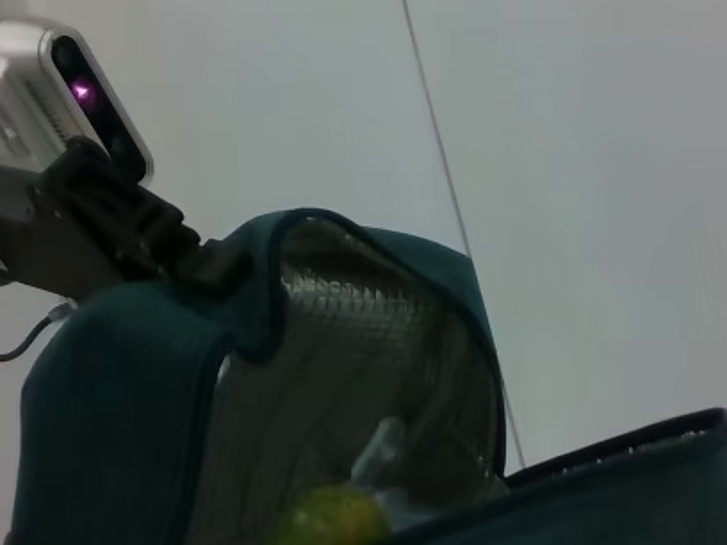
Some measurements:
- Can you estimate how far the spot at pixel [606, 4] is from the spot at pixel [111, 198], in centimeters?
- approximately 32.7cm
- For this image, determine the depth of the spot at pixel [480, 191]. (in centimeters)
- approximately 70.0cm
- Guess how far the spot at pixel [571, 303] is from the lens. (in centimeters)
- approximately 66.8cm
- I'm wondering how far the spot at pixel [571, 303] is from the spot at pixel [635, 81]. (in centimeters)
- approximately 14.7cm
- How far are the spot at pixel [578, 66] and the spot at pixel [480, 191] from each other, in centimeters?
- approximately 11.6cm
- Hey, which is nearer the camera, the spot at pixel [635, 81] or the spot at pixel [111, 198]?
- the spot at pixel [111, 198]
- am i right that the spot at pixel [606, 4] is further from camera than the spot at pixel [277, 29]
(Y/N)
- N
